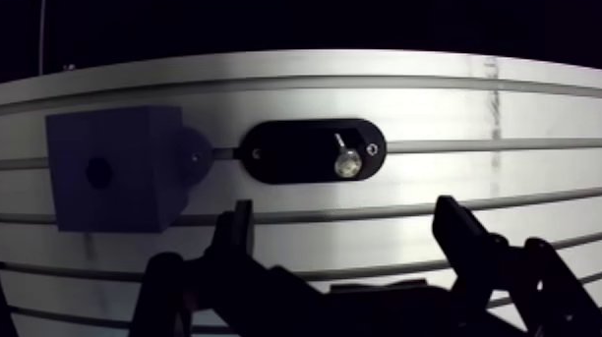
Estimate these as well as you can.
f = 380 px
### How far away from the viewer does pixel column 237, row 81 sit?
27.0cm

### Length of the straight line joining pixel column 417, row 233 and pixel column 237, row 81?
18.4cm

### How far does the camera sit from pixel column 381, row 235?
29.0cm

### How far does pixel column 332, row 229 lie from the point of view of this shot?
28.7cm

### Pixel column 21, row 84 is how far from the camera?
25.3cm

### So how far away from us is pixel column 405, row 120 in this picture?
27.7cm

### How far off is pixel column 21, row 84 from pixel column 381, row 235?
32.9cm

### In this picture, how far from the camera is pixel column 417, row 233?
29.2cm

